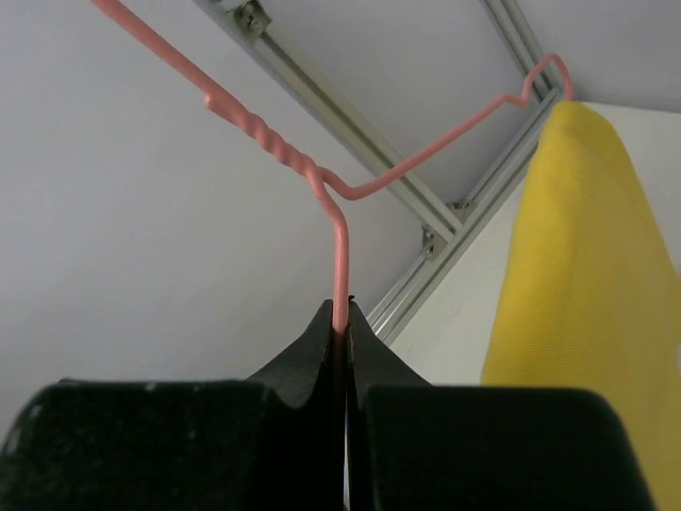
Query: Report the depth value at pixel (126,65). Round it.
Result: Around 48 centimeters
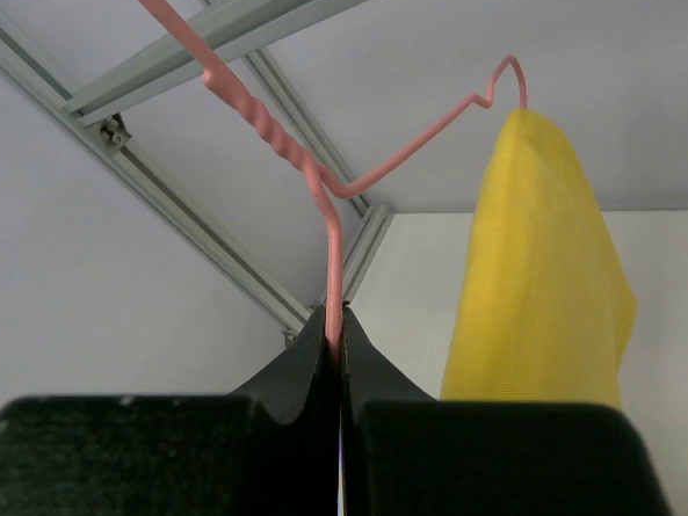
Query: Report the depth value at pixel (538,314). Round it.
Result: Around 20 centimeters
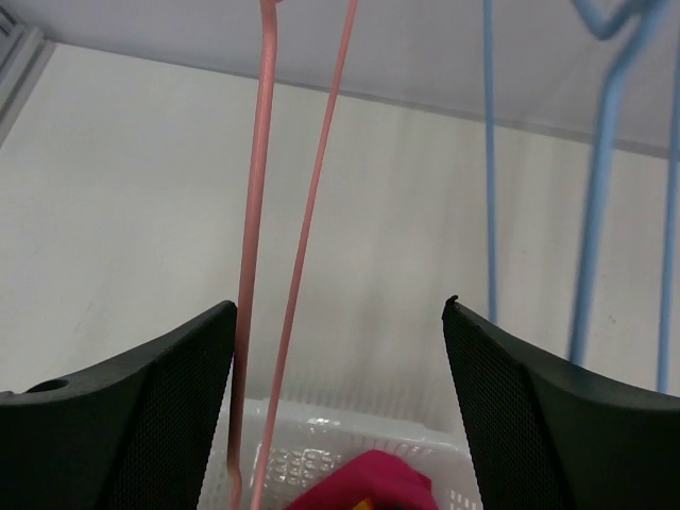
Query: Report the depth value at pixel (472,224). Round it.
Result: Around 52 centimeters
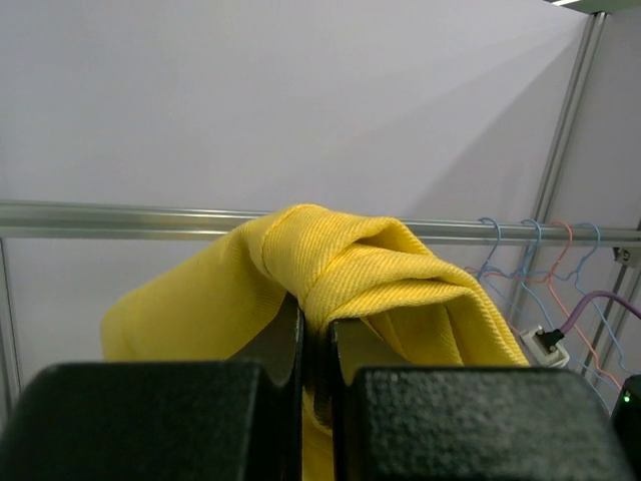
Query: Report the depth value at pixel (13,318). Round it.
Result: Around 70 centimeters
